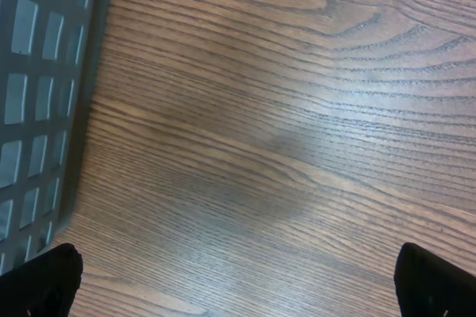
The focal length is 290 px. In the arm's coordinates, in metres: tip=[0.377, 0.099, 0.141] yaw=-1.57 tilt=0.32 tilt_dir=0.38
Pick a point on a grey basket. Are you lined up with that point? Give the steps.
Grey basket: at (33, 140)
Going straight down, the gripper lands at: (253, 172)
Offset right in the picture ≈ -0.128 m
Offset up in the picture ≈ 0.032 m
Picture right, in the arm's axes = (cos(yaw), sin(yaw)) = (cos(-1.57), sin(-1.57)) = (0.001, -1.000)
Picture up, in the arm's axes = (-sin(yaw), cos(yaw)) = (1.000, 0.001)
Move = offset right · picture right + offset up · picture up = -0.128 · (0.001, -1.000) + 0.032 · (1.000, 0.001) = (0.032, 0.128) m
New position = tip + move = (0.377, 0.099) + (0.032, 0.128) = (0.409, 0.227) m
Length of the move = √(0.032² + 0.128²) = 0.132 m
Lined up (within 0.02 m)? 0.132 ≥ 0.02, so no
